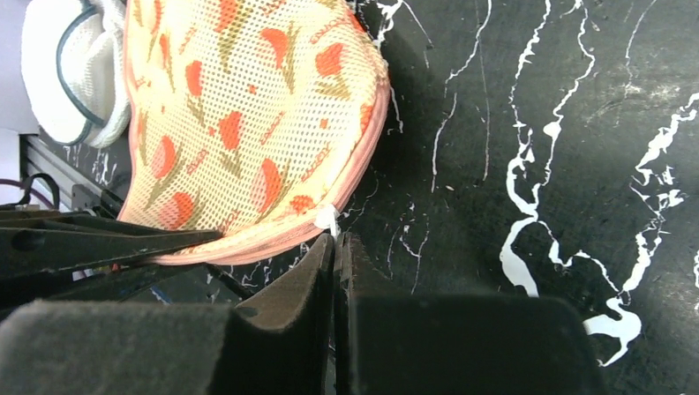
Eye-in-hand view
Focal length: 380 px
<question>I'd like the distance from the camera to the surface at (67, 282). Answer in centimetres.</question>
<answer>16.6 cm</answer>
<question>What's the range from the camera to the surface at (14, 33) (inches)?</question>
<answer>22.9 in</answer>
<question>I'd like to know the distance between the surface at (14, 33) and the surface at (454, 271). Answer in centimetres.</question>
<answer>73.2 cm</answer>
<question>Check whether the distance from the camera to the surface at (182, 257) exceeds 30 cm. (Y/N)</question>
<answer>N</answer>
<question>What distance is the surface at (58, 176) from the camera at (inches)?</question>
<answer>22.7 in</answer>
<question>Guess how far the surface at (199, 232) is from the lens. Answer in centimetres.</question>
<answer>19.4 cm</answer>
